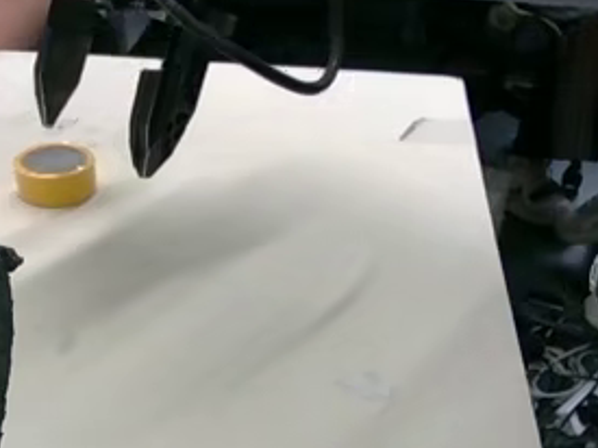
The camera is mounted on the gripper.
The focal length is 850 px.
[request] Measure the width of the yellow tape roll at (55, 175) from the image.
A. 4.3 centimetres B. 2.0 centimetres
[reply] A
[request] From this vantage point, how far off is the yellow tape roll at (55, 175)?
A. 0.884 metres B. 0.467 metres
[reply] B
